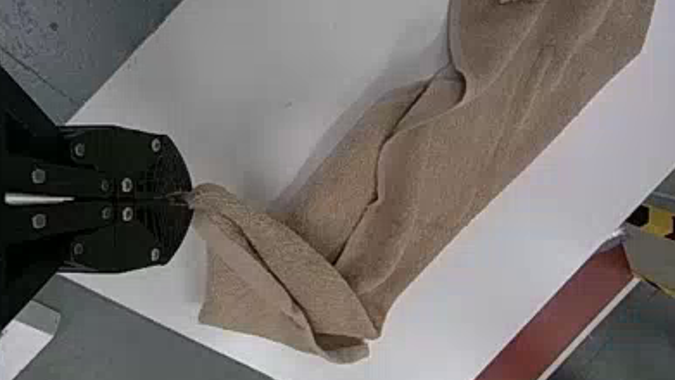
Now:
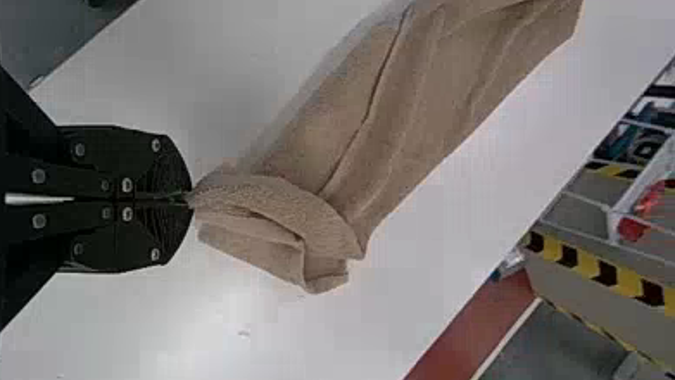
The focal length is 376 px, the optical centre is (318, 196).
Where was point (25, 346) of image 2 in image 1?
[166, 273]
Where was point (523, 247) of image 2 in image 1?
[622, 221]
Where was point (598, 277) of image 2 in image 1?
out of view
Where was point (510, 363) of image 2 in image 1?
[598, 347]
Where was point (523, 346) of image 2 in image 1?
[616, 330]
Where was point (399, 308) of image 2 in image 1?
[512, 263]
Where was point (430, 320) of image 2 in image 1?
[543, 280]
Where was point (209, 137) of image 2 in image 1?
[335, 63]
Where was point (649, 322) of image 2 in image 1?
out of view
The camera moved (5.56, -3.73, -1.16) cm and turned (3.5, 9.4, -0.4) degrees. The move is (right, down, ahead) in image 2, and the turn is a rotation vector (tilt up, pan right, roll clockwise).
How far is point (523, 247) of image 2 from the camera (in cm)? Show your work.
In image 1: (622, 221)
Lens distortion: small
Corrected for the turn = (622, 221) rotated by (-3.5, -9.4, 0.4) degrees = (532, 242)
Disparity in x = 532 - 523 = 9 px, too small to triangulate
Estimated depth ≈ 230.6 cm
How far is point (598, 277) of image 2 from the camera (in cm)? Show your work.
In image 1: out of view, so can't triangulate
Estimated depth ≈ 196.5 cm
